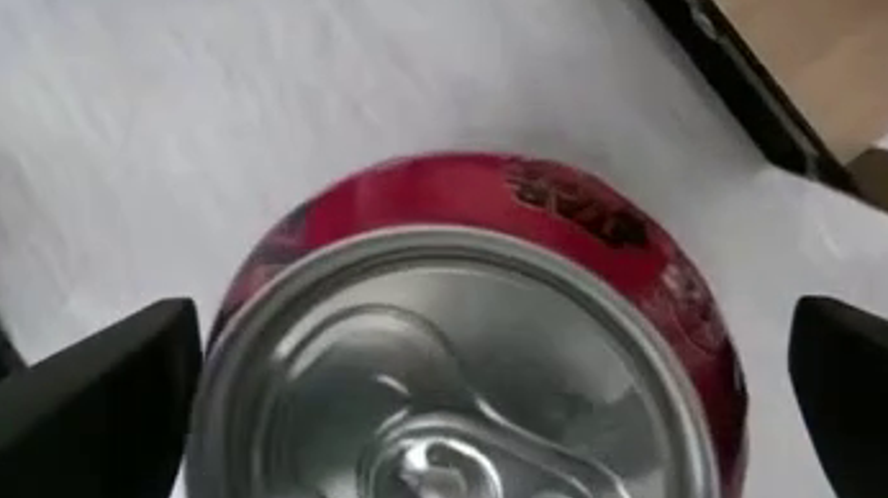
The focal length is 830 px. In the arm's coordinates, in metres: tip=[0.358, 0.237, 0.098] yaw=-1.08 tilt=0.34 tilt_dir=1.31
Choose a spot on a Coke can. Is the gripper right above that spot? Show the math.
Coke can: pixel (465, 481)
Going straight down, the gripper lands at: (503, 339)
Offset right in the picture ≈ 0.001 m
Offset up in the picture ≈ -0.006 m
Picture right, in the arm's axes = (cos(yaw), sin(yaw)) = (cos(-1.08), sin(-1.08)) = (0.471, -0.882)
Picture up, in the arm's axes = (-sin(yaw), cos(yaw)) = (0.882, 0.471)
Move = offset right × picture right + offset up × picture up = 0.001 × (0.471, -0.882) + (-0.006) × (0.882, 0.471) = (-0.005, -0.004) m
New position = tip + move = (0.358, 0.237) + (-0.005, -0.004) = (0.353, 0.233) m
Length of the move = √((-0.005)² + (-0.004)²) = 0.006 m
Lined up (within 0.02 m)? 0.006 < 0.02, so yes
